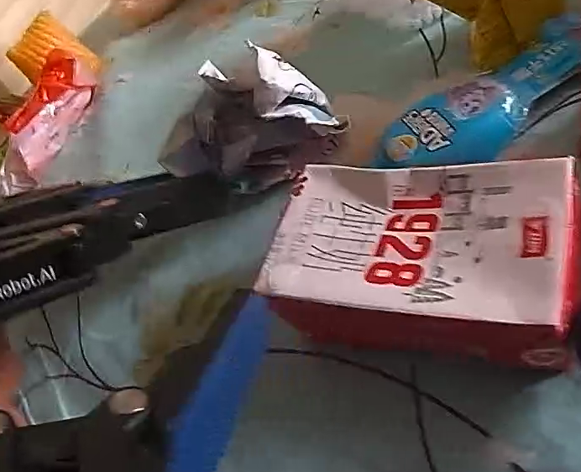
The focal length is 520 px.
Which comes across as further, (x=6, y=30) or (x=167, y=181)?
(x=6, y=30)

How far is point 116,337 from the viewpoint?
215 mm

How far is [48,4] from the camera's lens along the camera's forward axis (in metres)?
0.70

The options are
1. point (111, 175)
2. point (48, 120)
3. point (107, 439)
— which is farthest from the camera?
point (48, 120)

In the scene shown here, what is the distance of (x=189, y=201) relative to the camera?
0.20 meters

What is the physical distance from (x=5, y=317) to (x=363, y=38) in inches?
8.12

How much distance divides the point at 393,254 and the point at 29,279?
0.11m

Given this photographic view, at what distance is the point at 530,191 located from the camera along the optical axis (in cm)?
11.8

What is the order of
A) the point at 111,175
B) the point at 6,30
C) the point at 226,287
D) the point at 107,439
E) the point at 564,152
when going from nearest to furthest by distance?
1. the point at 107,439
2. the point at 564,152
3. the point at 226,287
4. the point at 111,175
5. the point at 6,30

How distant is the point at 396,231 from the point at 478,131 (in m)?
0.05

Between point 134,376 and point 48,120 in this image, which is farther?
point 48,120

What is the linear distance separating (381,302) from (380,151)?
2.93 inches

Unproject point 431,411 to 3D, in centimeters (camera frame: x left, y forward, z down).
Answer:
(-3.5, 13.0, 4.8)

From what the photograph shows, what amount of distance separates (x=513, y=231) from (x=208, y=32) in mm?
298

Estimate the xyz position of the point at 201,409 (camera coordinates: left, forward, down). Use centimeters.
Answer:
(1.7, 8.8, 3.1)

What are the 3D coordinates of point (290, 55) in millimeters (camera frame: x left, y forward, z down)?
(2, 271, -97)

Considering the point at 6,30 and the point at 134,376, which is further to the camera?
the point at 6,30

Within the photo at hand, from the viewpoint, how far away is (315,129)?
197 millimetres

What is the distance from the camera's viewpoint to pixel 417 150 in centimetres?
16.6

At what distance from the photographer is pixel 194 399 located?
0.283ft

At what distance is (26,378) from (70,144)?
18.6 cm

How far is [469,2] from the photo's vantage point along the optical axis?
0.606 ft

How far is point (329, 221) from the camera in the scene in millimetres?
147
